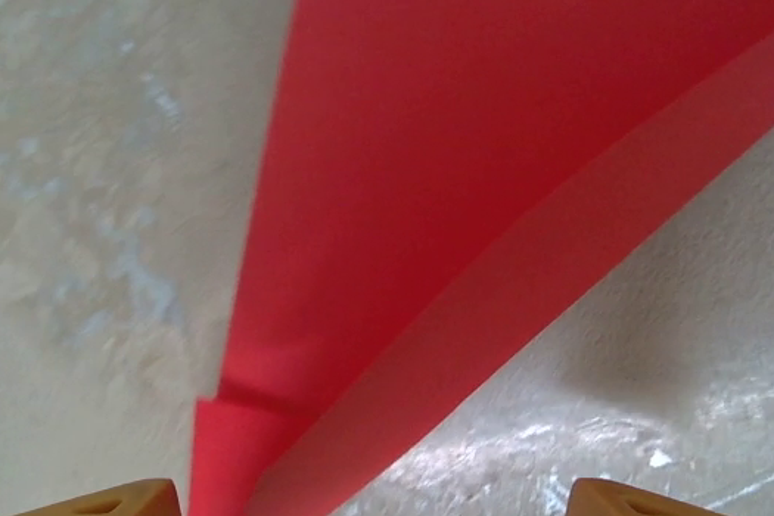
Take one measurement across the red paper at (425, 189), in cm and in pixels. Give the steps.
True span ≈ 7.0 cm
Edges: (291, 37), (544, 324)
Span in the image = √((544 − 291)² + (324 − 37)²) = 383 px
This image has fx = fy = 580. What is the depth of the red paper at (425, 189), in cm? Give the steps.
Depth = focal length × true span ÷ span in the image = 580 × 7.0 ÷ 383 = 10.6 cm
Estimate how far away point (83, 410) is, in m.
0.154
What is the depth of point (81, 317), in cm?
14.4
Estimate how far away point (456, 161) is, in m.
0.103
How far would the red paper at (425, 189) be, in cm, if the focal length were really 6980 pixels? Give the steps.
Depth = focal length × true span ÷ span in the image = 6980 × 7.0 ÷ 383 = 127.6 cm
